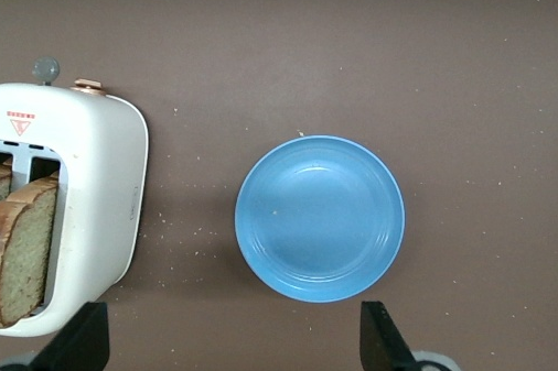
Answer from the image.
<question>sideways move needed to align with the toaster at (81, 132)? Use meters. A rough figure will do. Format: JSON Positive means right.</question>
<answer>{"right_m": -0.14}</answer>
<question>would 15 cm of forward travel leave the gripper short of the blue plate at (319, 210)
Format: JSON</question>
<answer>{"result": true}</answer>
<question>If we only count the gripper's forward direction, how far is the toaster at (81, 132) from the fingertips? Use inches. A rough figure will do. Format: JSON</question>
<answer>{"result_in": 8}</answer>
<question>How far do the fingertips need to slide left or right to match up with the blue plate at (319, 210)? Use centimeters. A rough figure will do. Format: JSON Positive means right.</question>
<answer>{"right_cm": 8}</answer>
